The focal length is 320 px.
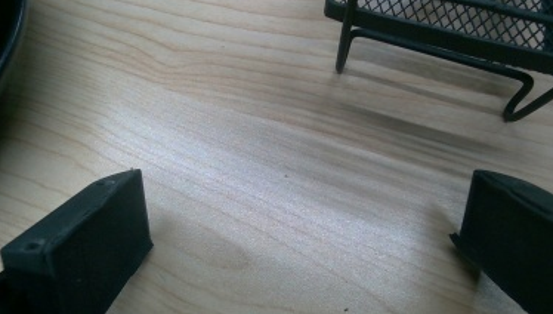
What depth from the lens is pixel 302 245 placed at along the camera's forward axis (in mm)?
95

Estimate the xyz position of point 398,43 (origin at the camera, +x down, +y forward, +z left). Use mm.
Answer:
(-39, 110, -42)

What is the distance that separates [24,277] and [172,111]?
0.244ft

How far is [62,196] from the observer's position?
0.103 metres

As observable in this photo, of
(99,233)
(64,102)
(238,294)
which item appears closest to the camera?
(99,233)

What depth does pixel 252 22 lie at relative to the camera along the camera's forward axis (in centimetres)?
13.8

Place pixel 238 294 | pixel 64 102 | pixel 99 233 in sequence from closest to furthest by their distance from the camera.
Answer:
pixel 99 233
pixel 238 294
pixel 64 102

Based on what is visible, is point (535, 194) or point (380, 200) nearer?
point (535, 194)

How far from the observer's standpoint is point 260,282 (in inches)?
3.55

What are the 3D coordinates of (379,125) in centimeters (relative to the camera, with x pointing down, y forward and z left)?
(-1.1, 11.4, -3.6)

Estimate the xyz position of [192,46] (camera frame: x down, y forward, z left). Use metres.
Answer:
(-0.045, 0.132, 0.034)

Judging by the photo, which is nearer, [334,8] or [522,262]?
[522,262]

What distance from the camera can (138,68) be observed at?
127mm

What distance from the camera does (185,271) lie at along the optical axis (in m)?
0.092

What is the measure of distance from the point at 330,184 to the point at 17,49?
104 millimetres

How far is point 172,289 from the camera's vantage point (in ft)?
0.294

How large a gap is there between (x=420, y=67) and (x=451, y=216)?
6.0cm

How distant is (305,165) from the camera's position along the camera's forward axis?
107mm

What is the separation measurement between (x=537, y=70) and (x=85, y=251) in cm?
12.0

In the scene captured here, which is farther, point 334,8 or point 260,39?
point 260,39

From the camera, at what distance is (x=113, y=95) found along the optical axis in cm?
12.1

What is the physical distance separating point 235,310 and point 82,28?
0.429ft

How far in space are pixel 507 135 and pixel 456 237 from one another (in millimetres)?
46
